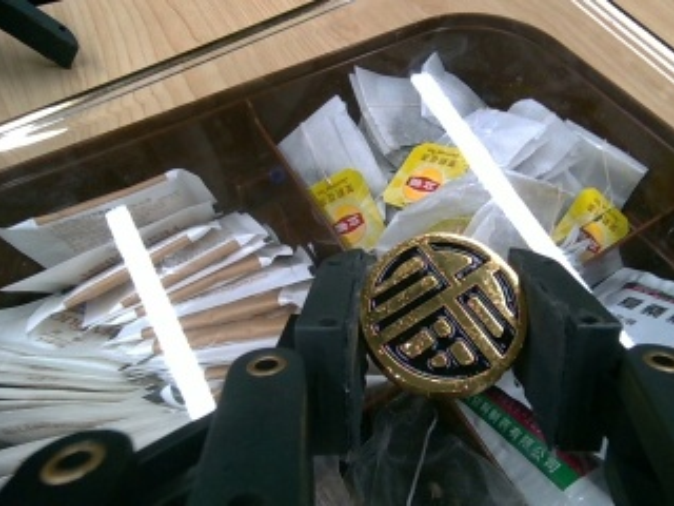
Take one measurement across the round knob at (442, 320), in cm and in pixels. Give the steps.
Physical span ~ 3.2 cm
Opposite edges: (435, 391), (451, 235)
Span in the image = sqrt((451 - 435)**2 + (391 - 235)**2) = 157 px
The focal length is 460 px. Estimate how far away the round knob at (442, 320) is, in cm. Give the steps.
Depth = focal length * physical span / span in the image = 460 * 3.2 / 157 = 9.4 cm
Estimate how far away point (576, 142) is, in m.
0.178
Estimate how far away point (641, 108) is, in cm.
17.6
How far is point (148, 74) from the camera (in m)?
0.273
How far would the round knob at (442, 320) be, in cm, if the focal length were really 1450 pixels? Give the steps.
Depth = focal length * physical span / span in the image = 1450 * 3.2 / 157 = 29.6 cm
